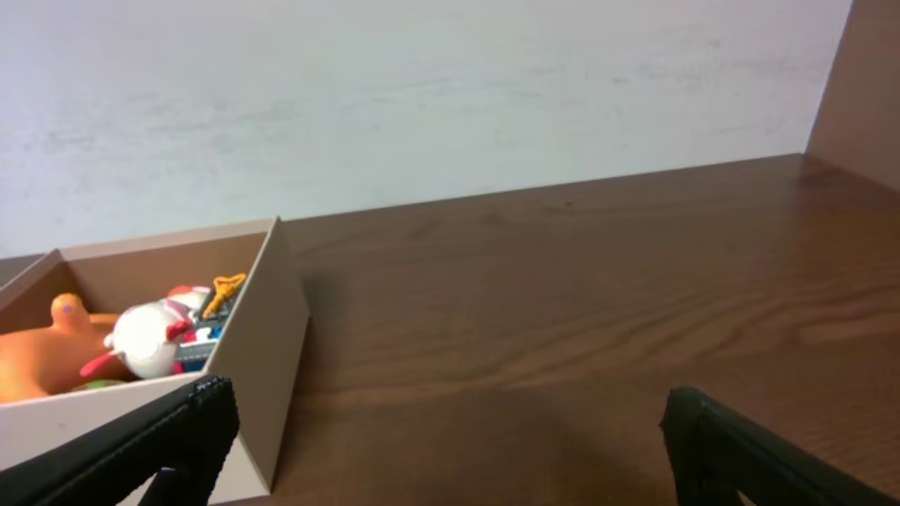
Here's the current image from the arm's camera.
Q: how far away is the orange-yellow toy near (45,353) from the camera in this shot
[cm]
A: Approx. 27.9 cm
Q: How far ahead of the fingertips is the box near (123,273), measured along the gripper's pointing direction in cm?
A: Approx. 26.3 cm
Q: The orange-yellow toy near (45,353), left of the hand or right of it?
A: Left
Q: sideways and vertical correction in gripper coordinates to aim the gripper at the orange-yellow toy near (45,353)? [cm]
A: 24.8 cm left, then 10.2 cm down
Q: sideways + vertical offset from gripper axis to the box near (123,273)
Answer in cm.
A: 27.2 cm left, then 10.3 cm down
